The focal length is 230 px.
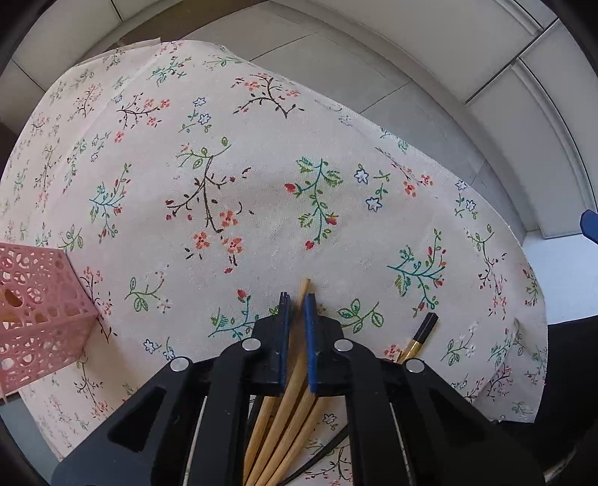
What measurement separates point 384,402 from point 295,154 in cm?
13.1

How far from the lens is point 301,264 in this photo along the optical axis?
5.03 inches

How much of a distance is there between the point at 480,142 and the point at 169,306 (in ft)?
2.309

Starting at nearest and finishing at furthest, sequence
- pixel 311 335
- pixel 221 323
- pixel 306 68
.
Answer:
pixel 311 335
pixel 221 323
pixel 306 68

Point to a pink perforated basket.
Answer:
(41,310)

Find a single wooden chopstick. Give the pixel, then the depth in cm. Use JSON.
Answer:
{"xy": [304, 290], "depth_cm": 12.5}

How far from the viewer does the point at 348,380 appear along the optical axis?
66mm

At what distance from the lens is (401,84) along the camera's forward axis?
45.4 centimetres

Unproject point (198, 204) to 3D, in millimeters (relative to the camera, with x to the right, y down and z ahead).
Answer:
(-59, -24, 125)

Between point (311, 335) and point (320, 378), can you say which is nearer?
point (320, 378)

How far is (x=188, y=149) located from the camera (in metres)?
0.129

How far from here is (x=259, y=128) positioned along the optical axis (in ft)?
0.437

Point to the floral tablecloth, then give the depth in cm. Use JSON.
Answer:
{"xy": [232, 180], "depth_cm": 12.7}

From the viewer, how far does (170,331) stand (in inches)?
4.64

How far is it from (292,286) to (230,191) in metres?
0.065

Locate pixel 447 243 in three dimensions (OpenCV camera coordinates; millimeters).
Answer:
(102, -1, 135)

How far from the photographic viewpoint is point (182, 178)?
0.412ft

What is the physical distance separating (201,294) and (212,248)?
0.090 feet

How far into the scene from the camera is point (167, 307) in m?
0.119
